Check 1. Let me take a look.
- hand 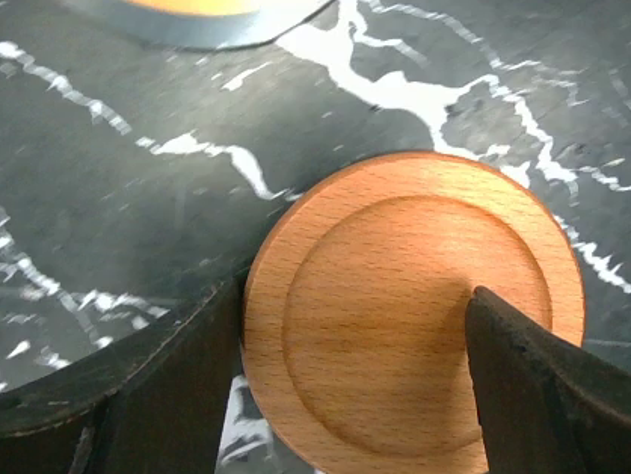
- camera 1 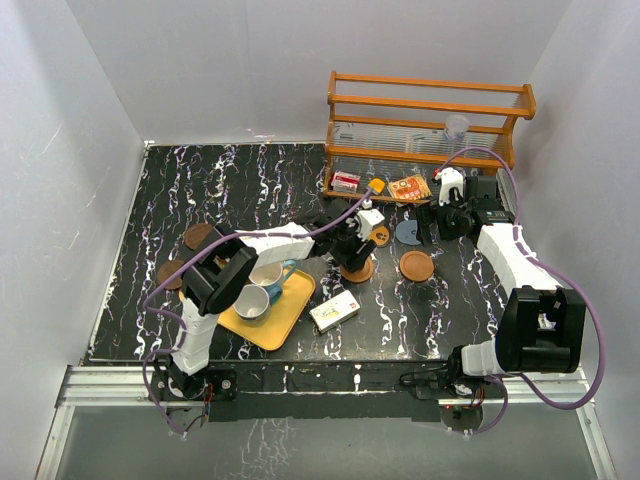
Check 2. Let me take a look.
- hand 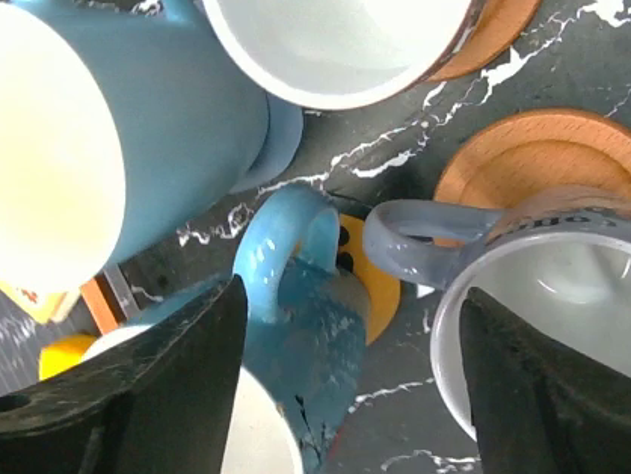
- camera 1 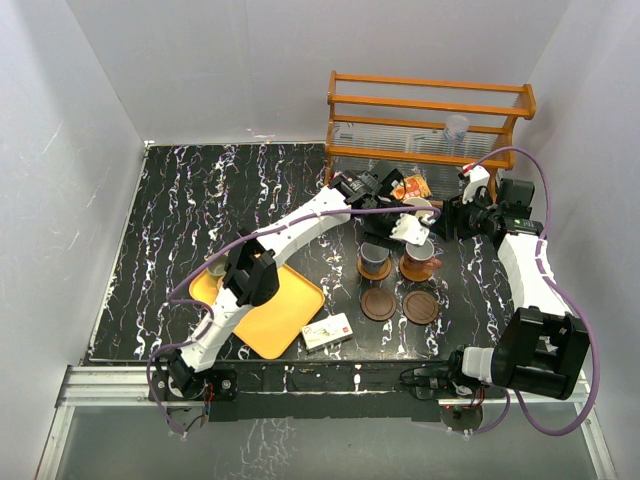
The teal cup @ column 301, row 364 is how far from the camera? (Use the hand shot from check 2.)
About 7 in from the camera.
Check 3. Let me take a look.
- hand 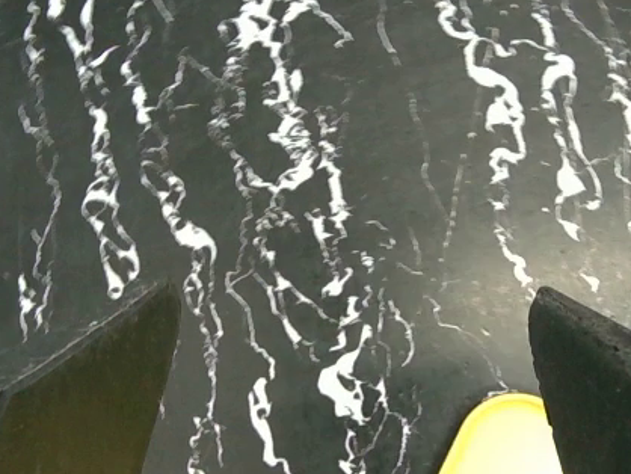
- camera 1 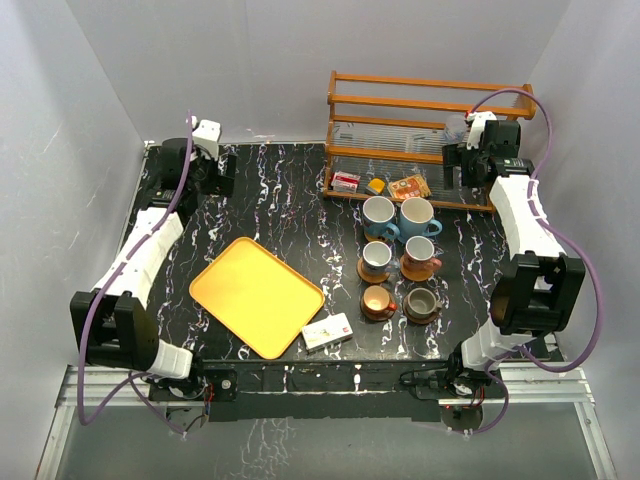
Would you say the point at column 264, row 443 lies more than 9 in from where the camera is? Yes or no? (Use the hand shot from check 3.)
Yes
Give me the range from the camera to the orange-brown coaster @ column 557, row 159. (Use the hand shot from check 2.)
Depth: 8 in.
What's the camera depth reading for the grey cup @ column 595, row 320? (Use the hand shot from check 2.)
It's about 9 in away.
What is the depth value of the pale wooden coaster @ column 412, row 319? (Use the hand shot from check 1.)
Depth: 6 in.
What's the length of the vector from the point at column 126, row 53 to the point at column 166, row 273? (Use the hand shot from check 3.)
That's roughly 7 in.
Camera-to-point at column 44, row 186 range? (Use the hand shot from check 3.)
About 17 in from the camera.
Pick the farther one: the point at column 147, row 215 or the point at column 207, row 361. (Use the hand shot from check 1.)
The point at column 147, row 215 is farther.
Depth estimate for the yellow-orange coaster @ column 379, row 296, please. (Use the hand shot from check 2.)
About 10 in.
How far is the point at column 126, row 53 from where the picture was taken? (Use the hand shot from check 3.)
The depth is 17 in.
